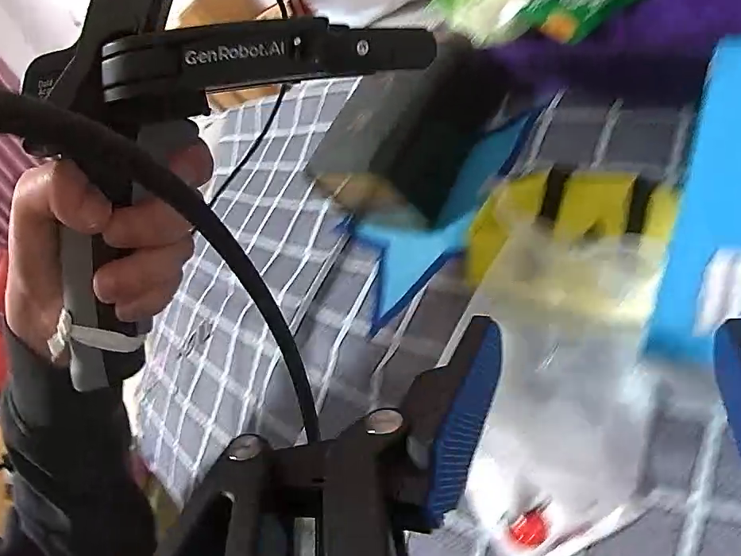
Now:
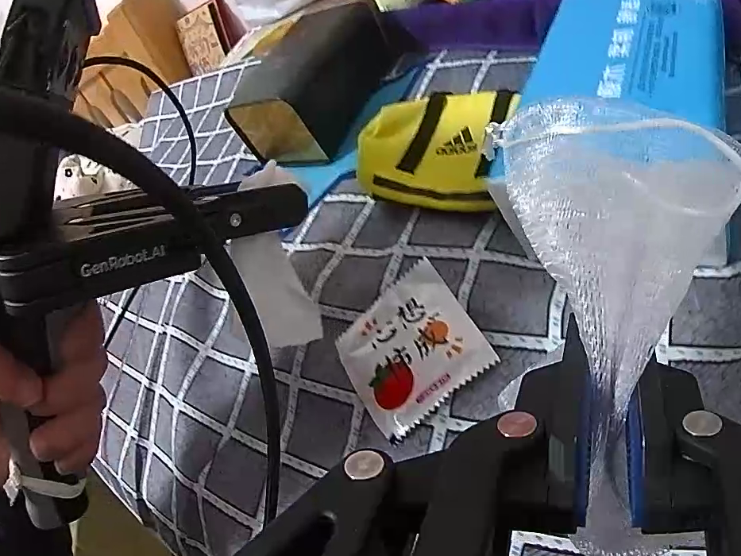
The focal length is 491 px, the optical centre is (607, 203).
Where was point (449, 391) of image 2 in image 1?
[589, 542]
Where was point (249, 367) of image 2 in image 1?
hidden
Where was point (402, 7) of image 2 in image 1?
[502, 42]
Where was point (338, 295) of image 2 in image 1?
hidden
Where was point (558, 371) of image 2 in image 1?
on the gripper
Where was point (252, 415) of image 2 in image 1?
hidden
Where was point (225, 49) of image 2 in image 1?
hidden
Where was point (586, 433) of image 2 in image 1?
on the gripper
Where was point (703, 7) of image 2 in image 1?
out of view
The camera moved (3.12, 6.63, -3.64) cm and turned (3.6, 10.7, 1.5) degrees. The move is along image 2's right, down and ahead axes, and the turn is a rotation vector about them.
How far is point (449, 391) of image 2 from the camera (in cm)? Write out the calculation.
Same point in image 1: (589, 542)
Lens distortion: too large to triangulate
Depth ≈ 18.2 cm
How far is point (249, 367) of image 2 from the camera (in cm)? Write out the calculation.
Same point in image 1: hidden, so can't triangulate
Depth ≈ 20.0 cm
